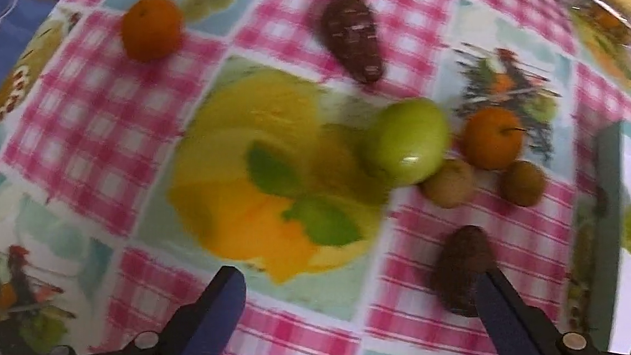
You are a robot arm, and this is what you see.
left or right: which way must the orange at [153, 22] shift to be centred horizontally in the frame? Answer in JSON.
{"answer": "right"}
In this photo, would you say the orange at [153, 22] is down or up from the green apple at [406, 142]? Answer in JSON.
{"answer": "up"}
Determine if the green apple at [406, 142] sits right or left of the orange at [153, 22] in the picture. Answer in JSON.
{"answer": "right"}
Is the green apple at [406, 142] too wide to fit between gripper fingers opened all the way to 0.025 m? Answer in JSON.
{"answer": true}
